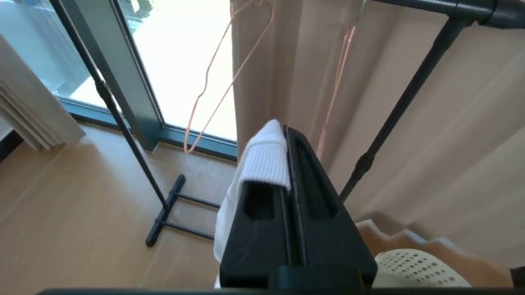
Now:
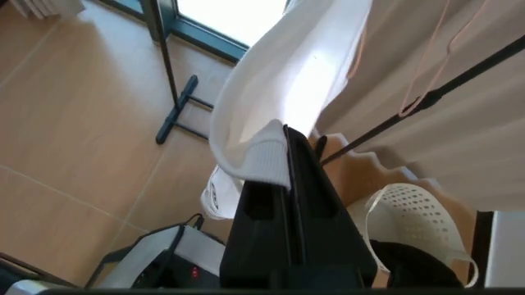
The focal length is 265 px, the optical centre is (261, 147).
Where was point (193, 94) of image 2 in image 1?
[181, 192]
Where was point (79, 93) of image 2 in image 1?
[76, 207]
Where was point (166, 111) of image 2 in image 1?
[156, 212]
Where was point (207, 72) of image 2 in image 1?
[194, 169]
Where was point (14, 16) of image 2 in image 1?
[28, 150]
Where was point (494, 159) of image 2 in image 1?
[486, 206]
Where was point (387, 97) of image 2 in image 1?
[351, 164]
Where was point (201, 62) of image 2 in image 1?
[188, 161]
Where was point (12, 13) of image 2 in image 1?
[25, 150]
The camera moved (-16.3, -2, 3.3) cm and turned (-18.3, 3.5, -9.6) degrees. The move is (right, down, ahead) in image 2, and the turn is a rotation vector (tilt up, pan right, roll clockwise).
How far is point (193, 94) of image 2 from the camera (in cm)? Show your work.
Match in image 1: (181, 192)
Lens distortion: small
Corrected for the turn = (181, 192) rotated by (18.3, -3.5, 9.6) degrees = (163, 91)
Disparity in x = 163 - 193 = -30 px
Pixels from centre = 163 - 261 = -98 px
Depth = (focal length * move right - pixels from centre * move ahead) / disparity = (265 * (-16.3) - (-98) * 3.3) / (-30) = (-4319.5 - (-323.4)) / (-30) = -3996.1 / (-30) = 133.2 cm
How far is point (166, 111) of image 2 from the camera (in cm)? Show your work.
Match in image 1: (156, 212)
Lens distortion: small
Corrected for the turn = (156, 212) rotated by (18.3, -3.5, 9.6) degrees = (136, 107)
Disparity in x = 136 - 166 = -30 px
Pixels from centre = 136 - 261 = -125 px
Depth = (focal length * move right - pixels from centre * move ahead) / disparity = (265 * (-16.3) - (-125) * 3.3) / (-30) = (-4319.5 - (-412.5)) / (-30) = -3907 / (-30) = 130.2 cm
